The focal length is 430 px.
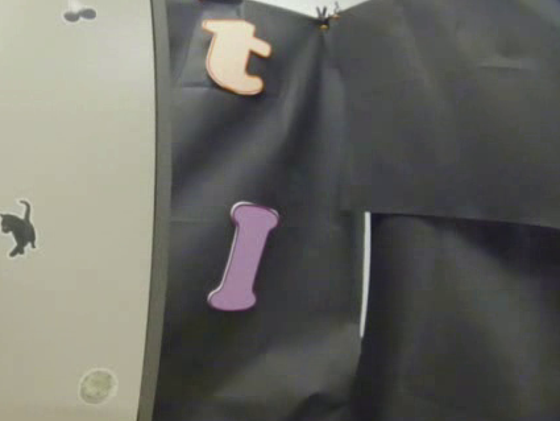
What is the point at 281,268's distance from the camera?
1.139 m

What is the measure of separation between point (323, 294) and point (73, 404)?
89.3cm

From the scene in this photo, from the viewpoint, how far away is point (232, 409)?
1066 mm

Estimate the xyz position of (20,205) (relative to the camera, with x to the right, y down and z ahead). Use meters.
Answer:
(-0.249, -0.014, 0.359)

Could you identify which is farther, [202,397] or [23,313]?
[202,397]

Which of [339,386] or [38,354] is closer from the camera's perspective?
[38,354]

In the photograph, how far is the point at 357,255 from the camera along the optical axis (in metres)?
1.251

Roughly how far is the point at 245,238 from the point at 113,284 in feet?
2.272

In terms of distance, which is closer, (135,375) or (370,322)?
(135,375)

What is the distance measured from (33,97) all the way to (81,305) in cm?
25.7

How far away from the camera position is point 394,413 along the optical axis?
0.917 m

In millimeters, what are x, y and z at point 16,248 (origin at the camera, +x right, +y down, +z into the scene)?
(-255, 36, 353)

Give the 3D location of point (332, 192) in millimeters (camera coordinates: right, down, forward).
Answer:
(157, -64, 1227)

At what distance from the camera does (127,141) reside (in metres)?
0.420

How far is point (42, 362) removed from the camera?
0.357 metres

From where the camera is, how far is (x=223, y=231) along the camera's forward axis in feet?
3.476

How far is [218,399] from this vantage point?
1.044 m

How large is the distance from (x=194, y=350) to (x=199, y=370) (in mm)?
67

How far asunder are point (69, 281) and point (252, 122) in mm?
846

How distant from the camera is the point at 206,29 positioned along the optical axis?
1.106 meters

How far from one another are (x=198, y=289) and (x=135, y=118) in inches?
26.81
